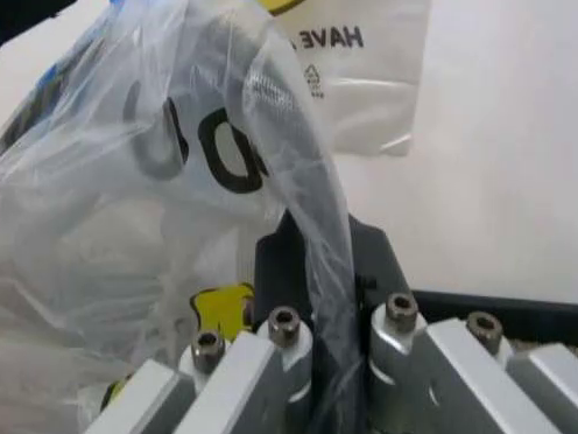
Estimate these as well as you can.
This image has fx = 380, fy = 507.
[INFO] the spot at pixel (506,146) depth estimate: 403 millimeters
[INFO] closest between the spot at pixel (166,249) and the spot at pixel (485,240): The spot at pixel (166,249)
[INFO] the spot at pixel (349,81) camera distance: 397 millimeters
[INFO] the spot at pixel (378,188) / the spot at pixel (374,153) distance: 36 millimeters
